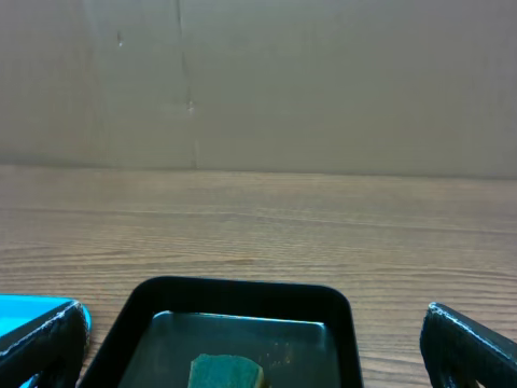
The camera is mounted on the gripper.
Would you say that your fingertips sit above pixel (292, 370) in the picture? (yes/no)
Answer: Yes
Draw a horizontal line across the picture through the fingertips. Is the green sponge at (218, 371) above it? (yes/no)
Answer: No
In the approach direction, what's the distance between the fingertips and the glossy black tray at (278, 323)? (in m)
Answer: 0.169
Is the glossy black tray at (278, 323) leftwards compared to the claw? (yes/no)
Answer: No
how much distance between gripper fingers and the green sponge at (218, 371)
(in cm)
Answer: 17.7
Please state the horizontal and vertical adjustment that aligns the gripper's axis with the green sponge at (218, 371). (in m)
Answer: left: 0.024, then down: 0.145
